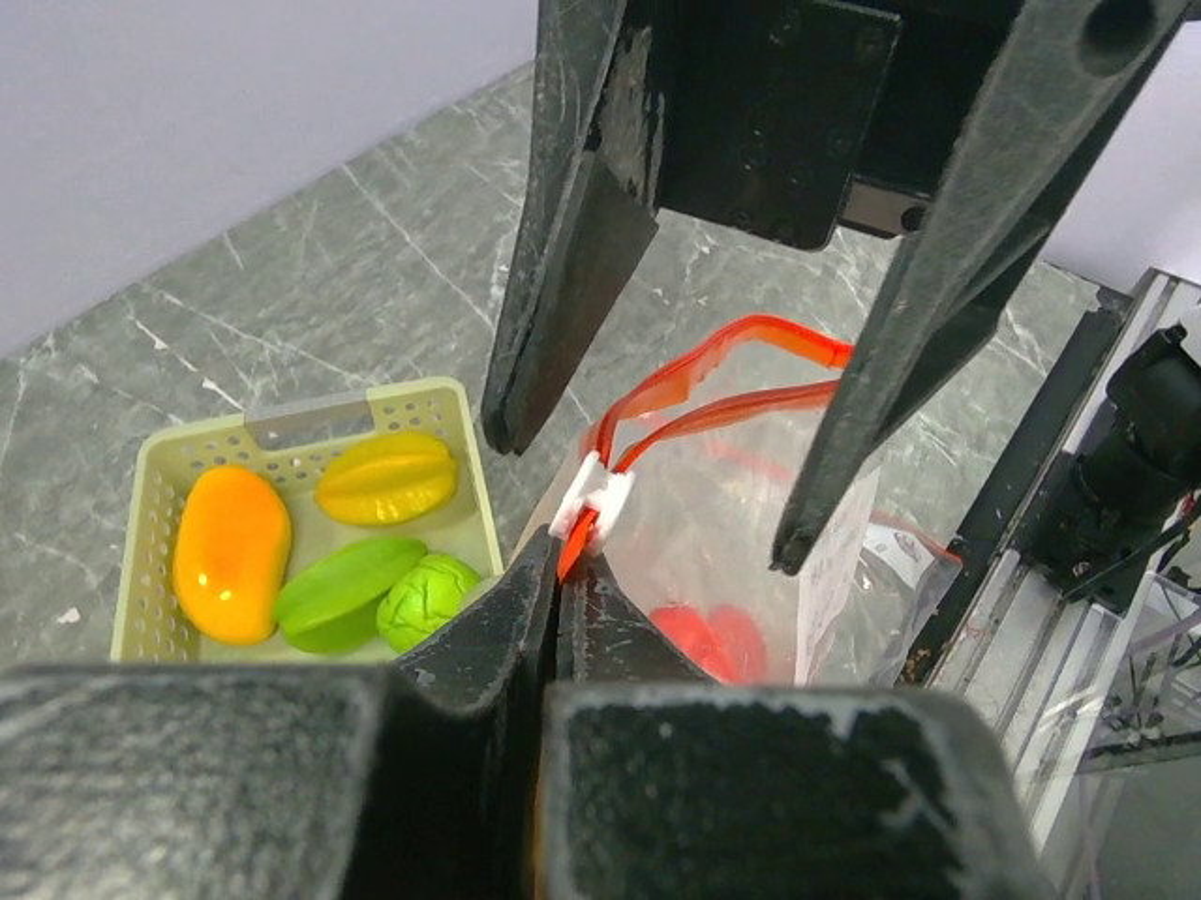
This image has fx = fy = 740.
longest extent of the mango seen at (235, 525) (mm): 111
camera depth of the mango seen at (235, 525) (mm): 463
